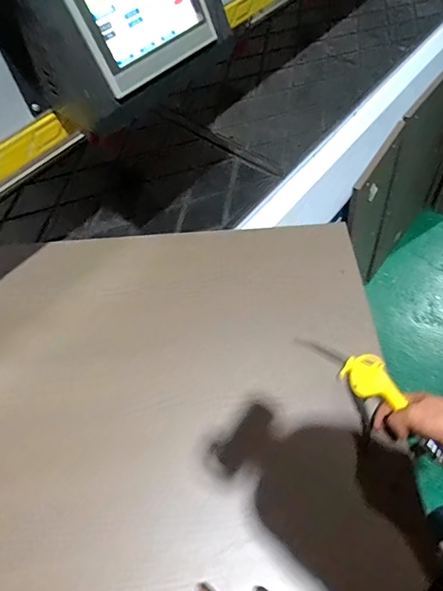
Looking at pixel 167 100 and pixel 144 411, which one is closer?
pixel 144 411

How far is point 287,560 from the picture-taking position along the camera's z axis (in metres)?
0.53

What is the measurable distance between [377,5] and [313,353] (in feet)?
3.72

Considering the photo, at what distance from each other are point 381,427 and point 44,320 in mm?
568

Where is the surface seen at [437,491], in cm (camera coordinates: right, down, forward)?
(30.1, 27.1, 57.3)

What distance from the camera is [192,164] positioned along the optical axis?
3.007ft

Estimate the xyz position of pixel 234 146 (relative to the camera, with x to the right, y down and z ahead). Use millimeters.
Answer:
(30, -345, 955)

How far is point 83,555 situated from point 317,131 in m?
0.93

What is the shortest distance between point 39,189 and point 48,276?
23.9 cm

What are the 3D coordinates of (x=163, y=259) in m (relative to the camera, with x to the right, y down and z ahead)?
(-0.101, -0.066, 0.756)

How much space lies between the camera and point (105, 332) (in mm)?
715

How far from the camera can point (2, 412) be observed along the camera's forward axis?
65.9 cm

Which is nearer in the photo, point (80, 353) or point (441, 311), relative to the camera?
point (80, 353)

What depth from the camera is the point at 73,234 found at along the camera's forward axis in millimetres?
862

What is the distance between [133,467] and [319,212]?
3.868 feet

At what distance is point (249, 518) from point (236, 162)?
2.282ft

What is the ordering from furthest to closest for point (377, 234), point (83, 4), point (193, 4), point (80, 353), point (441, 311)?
point (441, 311), point (377, 234), point (80, 353), point (193, 4), point (83, 4)

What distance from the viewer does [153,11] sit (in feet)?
1.81

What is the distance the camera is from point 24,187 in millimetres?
897

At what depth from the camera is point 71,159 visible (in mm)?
905

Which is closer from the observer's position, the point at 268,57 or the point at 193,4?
the point at 193,4

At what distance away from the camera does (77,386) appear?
0.67 metres

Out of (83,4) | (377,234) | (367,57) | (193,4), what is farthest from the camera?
(377,234)
